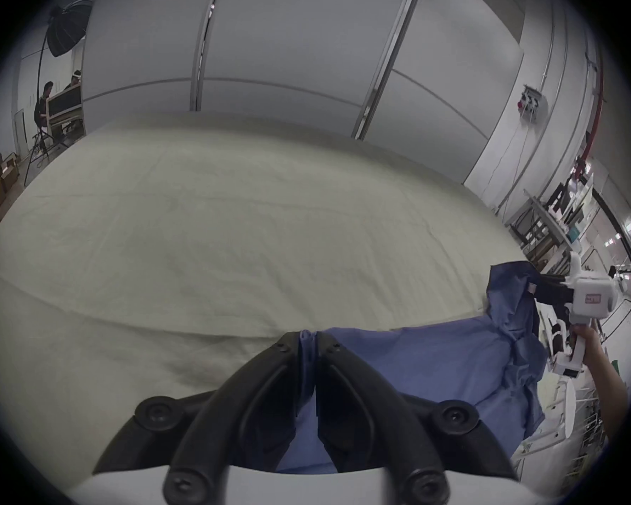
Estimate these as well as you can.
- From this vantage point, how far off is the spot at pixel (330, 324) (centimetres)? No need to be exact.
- 20 centimetres
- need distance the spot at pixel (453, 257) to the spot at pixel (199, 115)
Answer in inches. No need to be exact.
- 35 inches
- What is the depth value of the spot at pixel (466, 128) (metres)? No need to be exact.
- 1.10 metres
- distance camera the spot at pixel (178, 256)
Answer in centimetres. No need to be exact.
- 19 centimetres
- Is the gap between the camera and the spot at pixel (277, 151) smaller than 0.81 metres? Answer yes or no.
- Yes
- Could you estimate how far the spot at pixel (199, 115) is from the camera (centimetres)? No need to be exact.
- 54 centimetres
